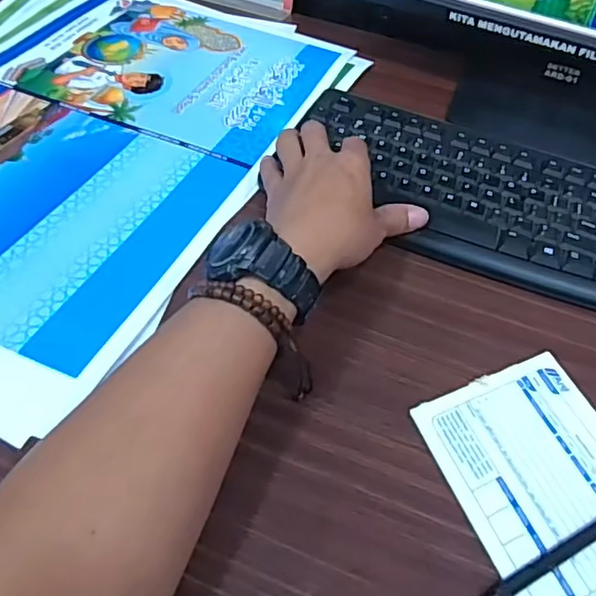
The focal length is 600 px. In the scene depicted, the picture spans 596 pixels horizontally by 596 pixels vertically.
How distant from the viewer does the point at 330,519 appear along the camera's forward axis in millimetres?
340

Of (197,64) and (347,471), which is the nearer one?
(347,471)

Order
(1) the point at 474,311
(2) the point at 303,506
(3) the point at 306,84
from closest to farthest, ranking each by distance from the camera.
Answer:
(2) the point at 303,506 → (1) the point at 474,311 → (3) the point at 306,84

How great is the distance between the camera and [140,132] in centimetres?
52.3

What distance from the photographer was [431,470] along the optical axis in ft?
1.166

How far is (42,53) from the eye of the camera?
589mm

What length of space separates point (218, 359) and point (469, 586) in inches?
6.51

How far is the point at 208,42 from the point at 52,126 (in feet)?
0.642

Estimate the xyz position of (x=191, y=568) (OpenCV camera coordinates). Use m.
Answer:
(-0.047, 0.121, 0.318)

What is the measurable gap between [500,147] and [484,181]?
0.052 m

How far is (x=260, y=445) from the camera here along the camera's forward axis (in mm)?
359

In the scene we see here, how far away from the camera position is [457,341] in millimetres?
403

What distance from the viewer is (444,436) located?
365 mm

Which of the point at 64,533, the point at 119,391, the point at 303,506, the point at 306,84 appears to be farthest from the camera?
the point at 306,84

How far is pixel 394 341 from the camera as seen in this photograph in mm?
403

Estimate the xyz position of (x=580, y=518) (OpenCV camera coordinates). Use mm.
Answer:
(153, 114, 339)

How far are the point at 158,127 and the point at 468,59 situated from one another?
1.148 ft

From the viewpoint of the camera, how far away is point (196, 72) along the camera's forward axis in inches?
22.99

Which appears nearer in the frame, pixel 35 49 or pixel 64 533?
pixel 64 533

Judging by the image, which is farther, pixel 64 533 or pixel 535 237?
pixel 535 237

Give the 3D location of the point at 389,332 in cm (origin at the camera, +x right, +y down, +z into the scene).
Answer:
(6.3, 2.0, 40.7)

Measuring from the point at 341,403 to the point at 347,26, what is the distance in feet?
1.583

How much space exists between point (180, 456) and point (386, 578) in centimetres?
12.0
